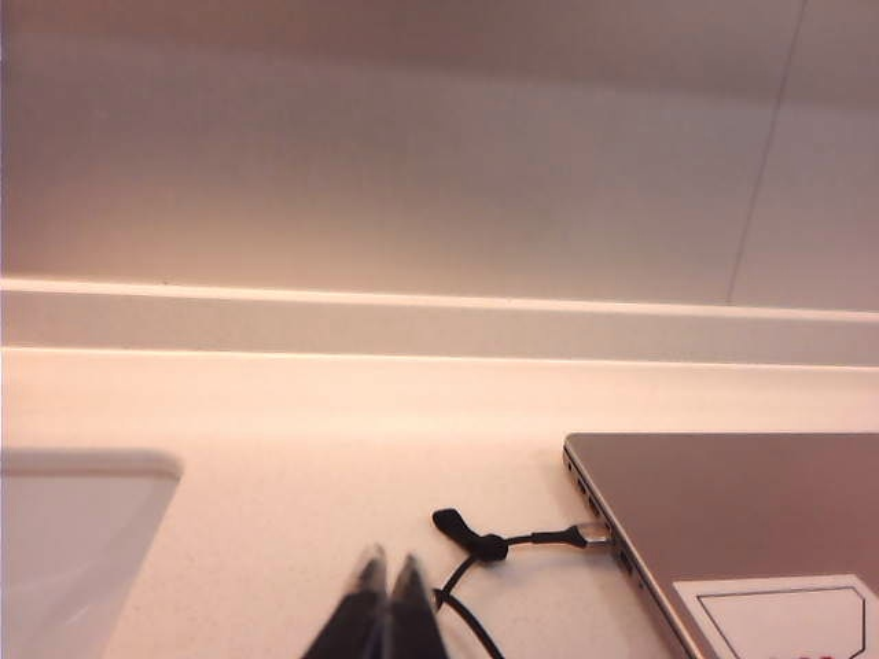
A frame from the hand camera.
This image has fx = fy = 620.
the laptop at <746, 534> L/R of the fingertips ... Right.
the laptop at <746, 534> offset from the jaw tips along pointing direction ... 160 mm.
